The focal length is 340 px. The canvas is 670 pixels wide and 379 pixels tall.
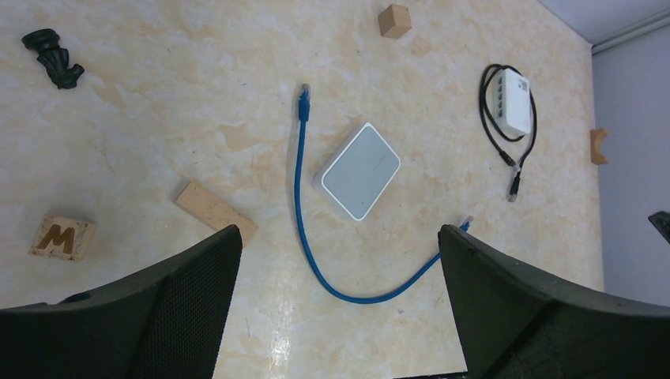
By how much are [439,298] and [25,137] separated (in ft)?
1.526

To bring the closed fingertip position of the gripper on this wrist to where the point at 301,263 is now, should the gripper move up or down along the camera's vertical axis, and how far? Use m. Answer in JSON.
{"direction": "down", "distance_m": 0.059}

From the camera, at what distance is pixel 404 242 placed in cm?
44.1

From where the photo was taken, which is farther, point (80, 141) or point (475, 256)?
point (80, 141)

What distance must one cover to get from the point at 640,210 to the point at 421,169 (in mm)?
578

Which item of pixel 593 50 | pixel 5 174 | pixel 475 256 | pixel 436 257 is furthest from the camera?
pixel 593 50

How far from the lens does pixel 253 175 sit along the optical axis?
1.145 feet

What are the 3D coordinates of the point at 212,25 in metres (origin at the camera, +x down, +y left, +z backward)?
(-0.167, 0.131, -0.345)

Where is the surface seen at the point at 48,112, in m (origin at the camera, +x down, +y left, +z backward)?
(-0.061, 0.233, -0.269)

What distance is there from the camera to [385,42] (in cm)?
46.6

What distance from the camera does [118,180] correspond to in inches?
11.34

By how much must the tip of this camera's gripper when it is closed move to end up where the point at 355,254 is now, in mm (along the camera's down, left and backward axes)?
(57, -17, -250)

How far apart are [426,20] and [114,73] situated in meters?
0.424

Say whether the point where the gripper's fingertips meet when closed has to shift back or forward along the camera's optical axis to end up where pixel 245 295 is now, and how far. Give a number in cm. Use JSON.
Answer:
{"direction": "forward", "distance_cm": 18.1}

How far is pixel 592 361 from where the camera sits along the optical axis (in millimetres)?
61

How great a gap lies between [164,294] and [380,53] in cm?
44.1

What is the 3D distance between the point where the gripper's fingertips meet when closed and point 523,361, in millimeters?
84

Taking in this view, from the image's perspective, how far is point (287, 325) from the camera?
348mm

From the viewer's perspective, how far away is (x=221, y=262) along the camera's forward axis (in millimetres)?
122

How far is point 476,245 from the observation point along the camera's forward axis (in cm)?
11.4

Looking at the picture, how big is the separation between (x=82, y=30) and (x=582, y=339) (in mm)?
384

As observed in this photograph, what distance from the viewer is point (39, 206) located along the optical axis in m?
0.259

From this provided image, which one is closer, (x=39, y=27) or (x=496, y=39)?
(x=39, y=27)

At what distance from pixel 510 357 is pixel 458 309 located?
0.123 ft

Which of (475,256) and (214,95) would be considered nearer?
(475,256)

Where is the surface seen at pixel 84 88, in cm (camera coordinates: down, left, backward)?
(-8.5, 21.5, -28.3)

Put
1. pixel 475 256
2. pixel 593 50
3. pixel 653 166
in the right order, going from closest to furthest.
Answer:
1. pixel 475 256
2. pixel 653 166
3. pixel 593 50
